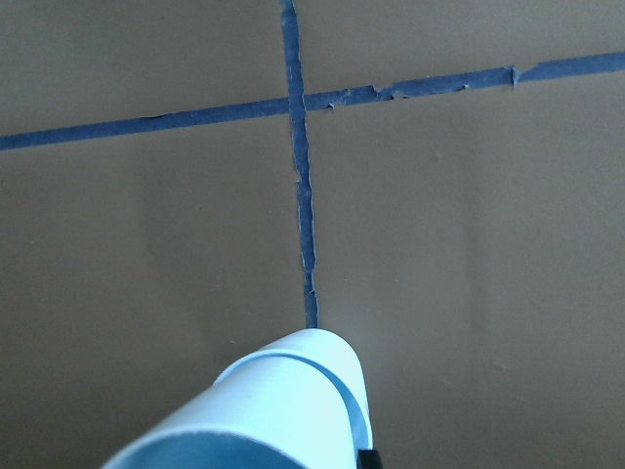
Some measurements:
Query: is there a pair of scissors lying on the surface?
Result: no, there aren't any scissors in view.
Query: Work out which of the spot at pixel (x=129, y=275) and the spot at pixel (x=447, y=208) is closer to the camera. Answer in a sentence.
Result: That's the spot at pixel (x=447, y=208).
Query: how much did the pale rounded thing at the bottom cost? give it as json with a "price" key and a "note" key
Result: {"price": null, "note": "can't tell the price from a photo"}
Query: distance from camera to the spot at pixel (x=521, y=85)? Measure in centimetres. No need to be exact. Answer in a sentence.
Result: The depth is 25 cm.
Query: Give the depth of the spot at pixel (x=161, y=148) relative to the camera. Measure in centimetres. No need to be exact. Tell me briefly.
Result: Somewhere near 30 cm.
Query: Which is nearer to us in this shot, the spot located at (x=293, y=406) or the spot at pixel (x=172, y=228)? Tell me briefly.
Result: The spot located at (x=293, y=406), it seems.
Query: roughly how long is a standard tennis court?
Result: a standard tennis court is about 23.8 metres (78 feet) long.
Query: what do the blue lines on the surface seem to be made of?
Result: torn adhesive tape
